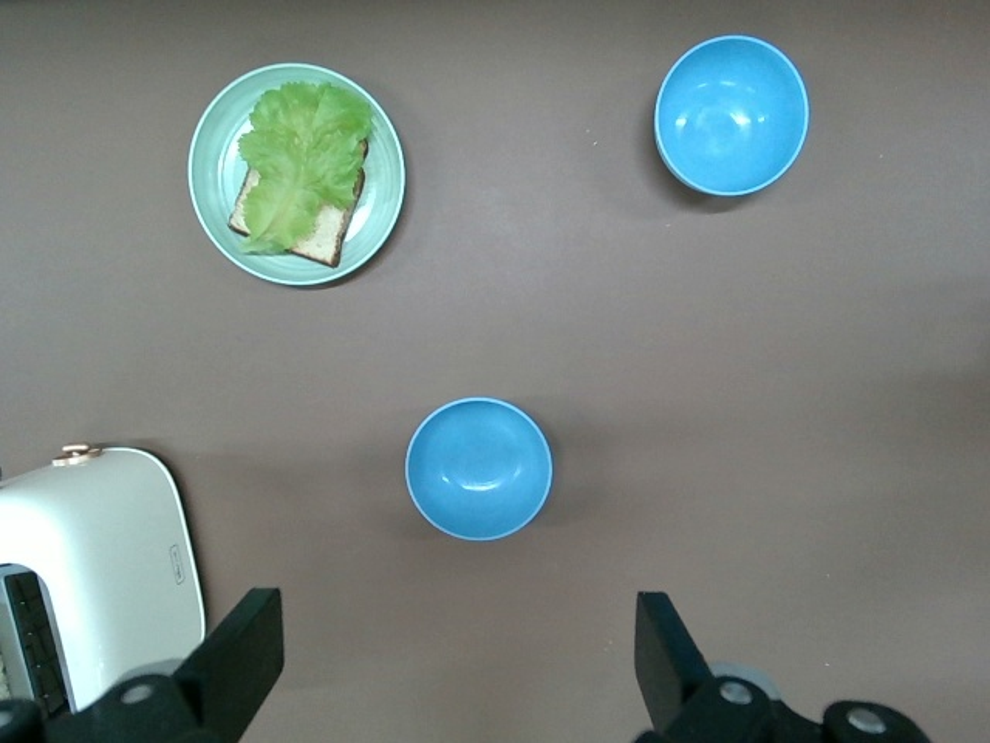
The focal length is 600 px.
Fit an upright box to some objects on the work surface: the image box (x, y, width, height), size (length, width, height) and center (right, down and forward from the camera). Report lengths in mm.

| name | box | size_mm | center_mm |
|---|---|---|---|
| blue bowl | [654, 36, 155, 161] | [127, 127, 41] | [209, -227, 541] |
| light green plate | [189, 63, 216, 223] | [197, 197, 18] | [-184, -182, 562] |
| blue bowl | [405, 398, 147, 142] | [131, 129, 44] | [-15, 90, 577] |

